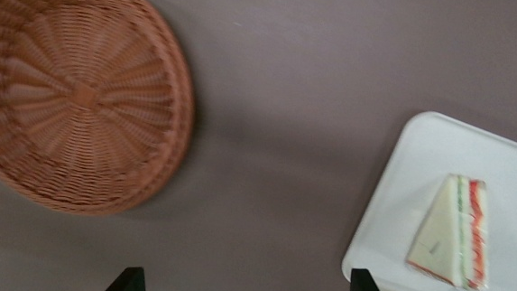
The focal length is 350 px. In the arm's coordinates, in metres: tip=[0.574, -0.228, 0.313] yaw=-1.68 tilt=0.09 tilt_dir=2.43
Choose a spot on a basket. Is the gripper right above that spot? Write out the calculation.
Basket: at (90, 99)
Going straight down, the gripper lands at: (278, 144)
Offset right in the picture ≈ -0.238 m
Offset up in the picture ≈ 0.062 m
Picture right, in the arm's axes = (cos(yaw), sin(yaw)) = (cos(-1.68), sin(-1.68)) = (-0.109, -0.994)
Picture up, in the arm's axes = (-sin(yaw), cos(yaw)) = (0.994, -0.109)
Move = offset right × picture right + offset up × picture up = -0.238 × (-0.109, -0.994) + 0.062 × (0.994, -0.109) = (0.088, 0.230) m
Target = tip + move = (0.574, -0.228) + (0.088, 0.230) = (0.662, 0.002) m
Distance to move = √(0.088² + 0.230²) = 0.246 m
Lined up (within 0.02 m)? 0.246 ≥ 0.02, so no
